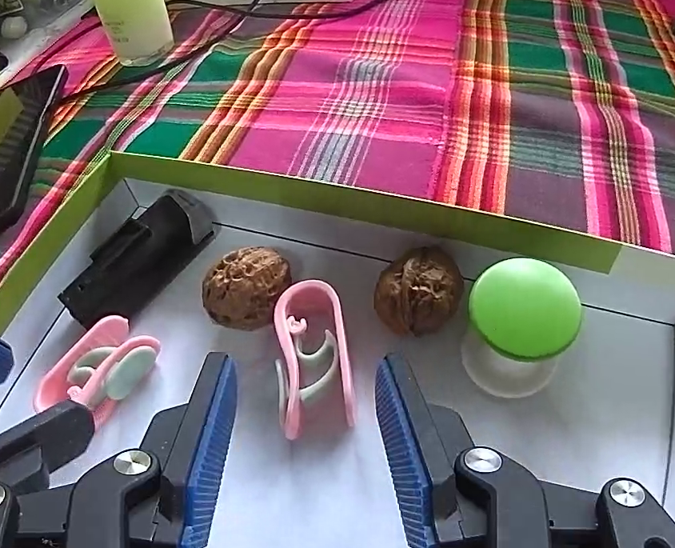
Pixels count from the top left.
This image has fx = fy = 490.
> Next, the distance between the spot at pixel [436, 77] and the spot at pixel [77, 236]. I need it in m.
Approx. 0.202 m.
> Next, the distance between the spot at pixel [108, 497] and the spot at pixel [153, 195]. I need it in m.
Approx. 0.162 m.
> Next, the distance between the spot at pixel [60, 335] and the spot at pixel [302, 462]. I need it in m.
Approx. 0.114 m.
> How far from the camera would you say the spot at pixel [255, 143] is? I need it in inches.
Approx. 9.3 in.
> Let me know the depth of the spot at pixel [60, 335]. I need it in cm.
Approx. 18.0 cm.
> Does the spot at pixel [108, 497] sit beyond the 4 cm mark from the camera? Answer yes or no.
Yes.
